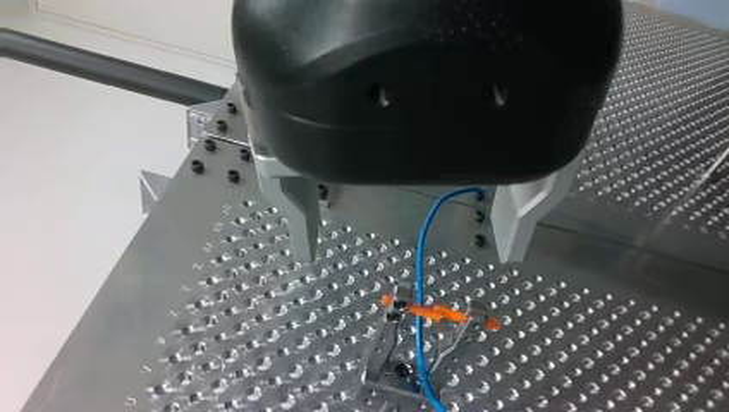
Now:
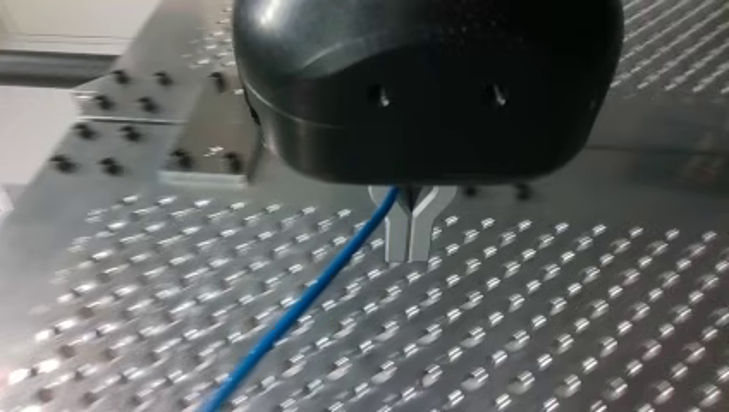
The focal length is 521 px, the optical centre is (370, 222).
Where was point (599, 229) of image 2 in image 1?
[563, 284]
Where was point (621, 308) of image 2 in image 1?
[573, 335]
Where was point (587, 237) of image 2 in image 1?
[554, 288]
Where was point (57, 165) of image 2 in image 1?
[195, 167]
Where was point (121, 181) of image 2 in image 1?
[241, 189]
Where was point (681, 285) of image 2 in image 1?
[611, 329]
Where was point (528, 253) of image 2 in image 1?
[517, 291]
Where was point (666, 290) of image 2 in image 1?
[602, 331]
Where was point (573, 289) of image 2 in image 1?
[544, 318]
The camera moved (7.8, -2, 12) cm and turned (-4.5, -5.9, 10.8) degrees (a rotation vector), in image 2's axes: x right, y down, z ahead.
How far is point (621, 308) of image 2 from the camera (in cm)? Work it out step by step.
In image 1: (573, 335)
Lens distortion: small
Corrected for the turn = (573, 335) rotated by (4.5, 5.9, -10.8) degrees = (649, 251)
Shift in y = 251 − 308 = -57 px
Pixels from centre = 251 − 222 = 29 px
Depth = (focal length × move down − pixels from centre × move ahead) / shift = (521 × (-2) − 29 × 12) / (-57) = (-1042 − 348) / (-57) = -1390 / (-57) = 24.4 cm
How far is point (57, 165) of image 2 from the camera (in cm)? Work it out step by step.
In image 1: (195, 167)
Lens distortion: small
Corrected for the turn = (195, 167) rotated by (4.5, 5.9, -10.8) degrees = (241, 156)
Shift in x = 241 − 57 = 184 px
Pixels from centre = 241 − 370 = -129 px
Depth = (focal length × move right − pixels from centre × move ahead) / shift = (521 × 7.8 − (-129) × 12) / 184 = (4063.8 − (-1548)) / 184 = 5611.8 / 184 = 30.5 cm
